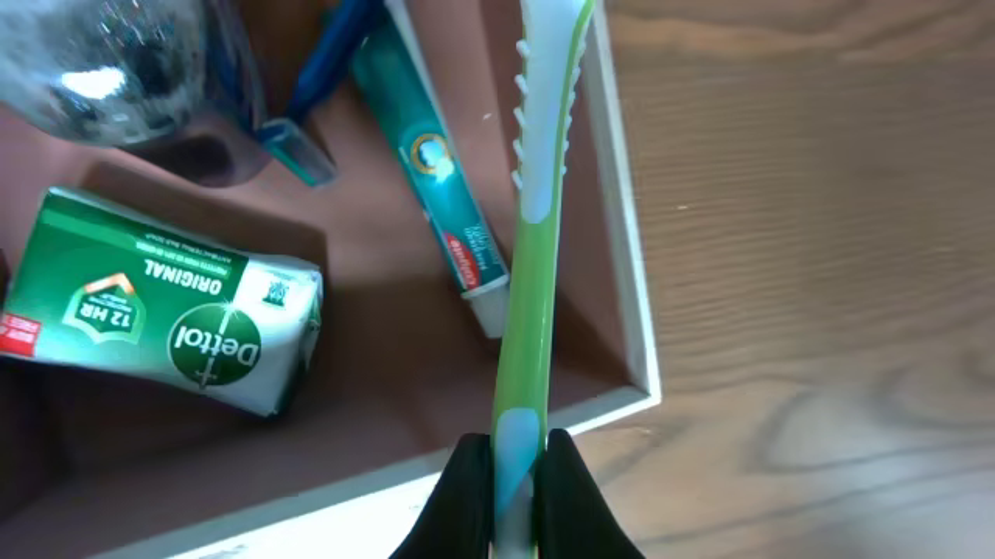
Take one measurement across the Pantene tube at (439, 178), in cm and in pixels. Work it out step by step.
Real size ≈ 2.0 cm
Edge pixels: (414, 191), (460, 169)
Size in the image = √((460 − 414)² + (191 − 169)²) = 51 px
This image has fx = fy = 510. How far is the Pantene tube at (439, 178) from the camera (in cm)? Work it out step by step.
Depth = focal length × real size / size in the image = 510 × 2.0 / 51 = 20.0 cm
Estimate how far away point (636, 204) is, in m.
0.24
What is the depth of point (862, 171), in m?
0.28
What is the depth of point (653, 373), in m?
0.15
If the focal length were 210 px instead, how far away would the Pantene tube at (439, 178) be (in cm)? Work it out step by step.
Depth = focal length × real size / size in the image = 210 × 2.0 / 51 = 8.2 cm
